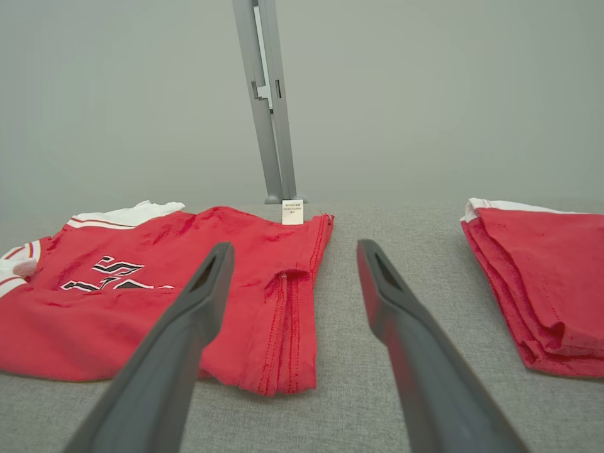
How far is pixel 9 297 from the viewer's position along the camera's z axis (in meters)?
0.266

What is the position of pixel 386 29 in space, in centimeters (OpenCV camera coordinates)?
(15.2, -35.4, 56.0)

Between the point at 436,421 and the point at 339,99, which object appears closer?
the point at 436,421

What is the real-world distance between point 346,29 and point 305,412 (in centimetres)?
61.2

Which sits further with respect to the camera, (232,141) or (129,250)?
(232,141)

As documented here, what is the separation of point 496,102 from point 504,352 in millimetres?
547

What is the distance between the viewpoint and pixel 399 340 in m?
0.076

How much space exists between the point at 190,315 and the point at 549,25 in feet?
2.391

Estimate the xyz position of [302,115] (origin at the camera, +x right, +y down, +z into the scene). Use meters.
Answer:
(0.002, -0.236, 0.660)

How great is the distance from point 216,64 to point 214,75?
0.022 metres

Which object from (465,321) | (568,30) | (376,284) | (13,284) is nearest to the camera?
(376,284)

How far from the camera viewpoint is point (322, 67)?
1.989 ft

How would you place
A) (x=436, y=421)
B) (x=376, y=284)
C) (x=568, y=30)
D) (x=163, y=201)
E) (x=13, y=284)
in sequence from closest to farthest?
(x=436, y=421), (x=376, y=284), (x=13, y=284), (x=568, y=30), (x=163, y=201)

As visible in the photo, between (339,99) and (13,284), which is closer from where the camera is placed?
(13,284)

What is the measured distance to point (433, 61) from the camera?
576mm

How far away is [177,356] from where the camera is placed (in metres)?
0.068

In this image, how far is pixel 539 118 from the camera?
60.1cm

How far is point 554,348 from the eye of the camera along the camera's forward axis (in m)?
0.195

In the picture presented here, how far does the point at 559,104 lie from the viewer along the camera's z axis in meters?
0.584

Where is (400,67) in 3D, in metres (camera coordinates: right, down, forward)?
(0.184, -0.298, 0.589)

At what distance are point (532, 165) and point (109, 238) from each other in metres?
0.774

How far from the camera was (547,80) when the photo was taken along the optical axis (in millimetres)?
568

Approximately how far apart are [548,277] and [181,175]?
758 millimetres
